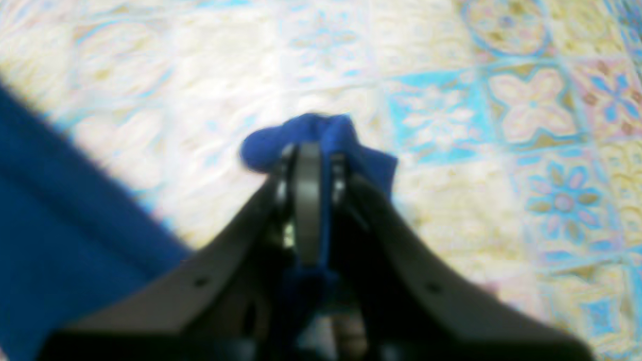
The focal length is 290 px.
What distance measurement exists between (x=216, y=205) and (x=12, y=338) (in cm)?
15.8

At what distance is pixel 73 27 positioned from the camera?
251 mm

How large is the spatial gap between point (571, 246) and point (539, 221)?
3.0 cm

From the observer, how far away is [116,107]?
23.7cm

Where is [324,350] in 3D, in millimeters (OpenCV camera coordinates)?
(2, 109, 187)

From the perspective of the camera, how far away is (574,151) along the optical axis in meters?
0.249

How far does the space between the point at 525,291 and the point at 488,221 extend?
5.7cm

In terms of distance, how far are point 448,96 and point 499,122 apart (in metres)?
0.048

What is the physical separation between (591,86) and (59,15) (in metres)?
0.485

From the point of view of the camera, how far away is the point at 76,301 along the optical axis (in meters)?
0.185

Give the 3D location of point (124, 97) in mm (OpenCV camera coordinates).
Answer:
(-165, -69, 239)

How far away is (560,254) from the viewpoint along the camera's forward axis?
9.01 inches

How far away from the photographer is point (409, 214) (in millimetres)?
230

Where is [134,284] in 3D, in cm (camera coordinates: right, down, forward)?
(-12.6, 7.0, 19.4)

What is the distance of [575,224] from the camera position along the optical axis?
0.235 metres

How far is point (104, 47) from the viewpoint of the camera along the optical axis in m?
0.249

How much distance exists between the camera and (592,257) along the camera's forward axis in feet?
0.753

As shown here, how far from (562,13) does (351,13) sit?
20.7 cm
